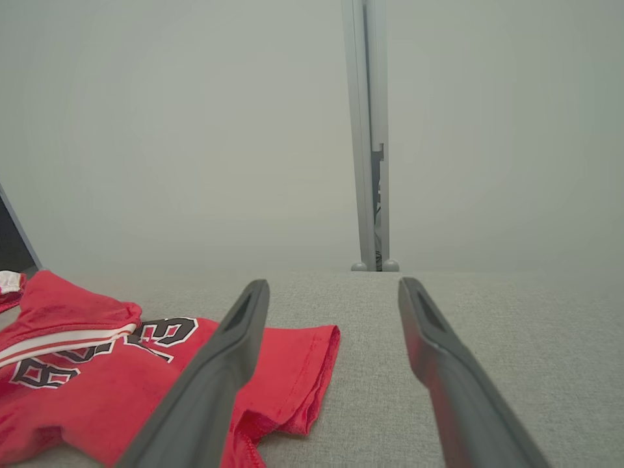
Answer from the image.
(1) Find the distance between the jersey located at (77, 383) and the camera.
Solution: Approximately 23.0 cm
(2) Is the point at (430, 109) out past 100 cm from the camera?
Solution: No
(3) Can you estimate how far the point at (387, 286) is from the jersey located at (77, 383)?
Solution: Approximately 31.7 cm
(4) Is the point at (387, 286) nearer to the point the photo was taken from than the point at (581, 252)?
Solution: Yes
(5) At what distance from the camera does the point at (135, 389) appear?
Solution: Approximately 22.7 cm
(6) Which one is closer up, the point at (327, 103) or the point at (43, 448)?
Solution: The point at (43, 448)
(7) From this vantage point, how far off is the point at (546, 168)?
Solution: Approximately 58.8 cm
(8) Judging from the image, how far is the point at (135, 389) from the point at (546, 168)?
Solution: Approximately 71.3 cm
